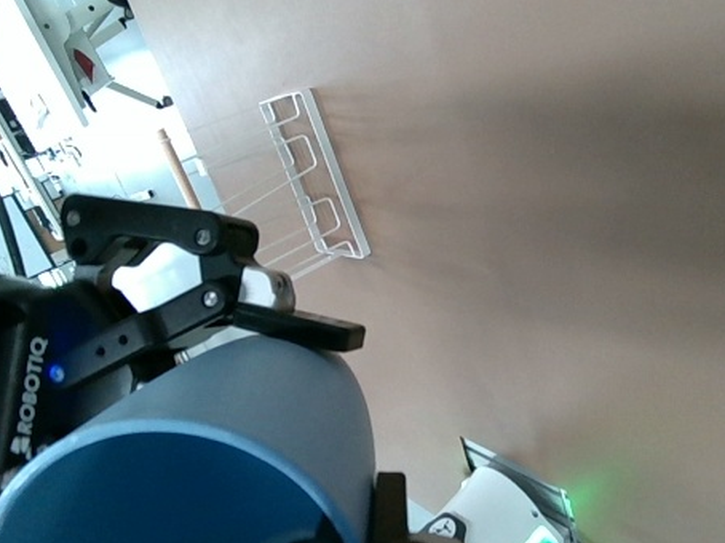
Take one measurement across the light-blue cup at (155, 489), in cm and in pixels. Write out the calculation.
True span ≈ 7.5 cm
Opposite edges: (13, 481), (369, 502)
Span in the image = sqrt((369 - 13)^2 + (502 - 481)^2) = 357 px
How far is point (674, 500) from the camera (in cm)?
58.7
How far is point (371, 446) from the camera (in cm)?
17.5
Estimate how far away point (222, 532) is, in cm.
19.1
